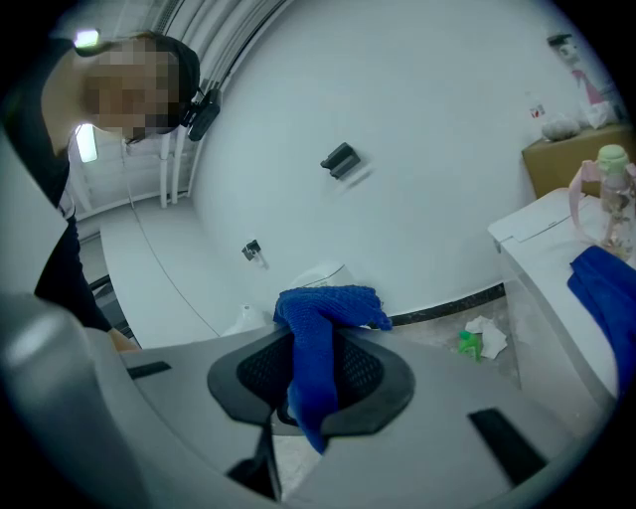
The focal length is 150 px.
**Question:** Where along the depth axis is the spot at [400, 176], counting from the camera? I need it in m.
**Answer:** It's roughly 0.626 meters from the lens.

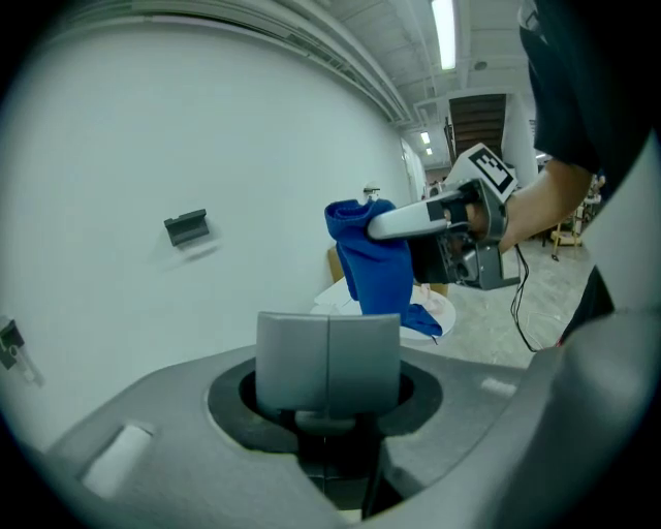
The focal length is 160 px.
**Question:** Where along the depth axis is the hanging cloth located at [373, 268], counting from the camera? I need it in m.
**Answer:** It's roughly 0.156 meters from the lens.

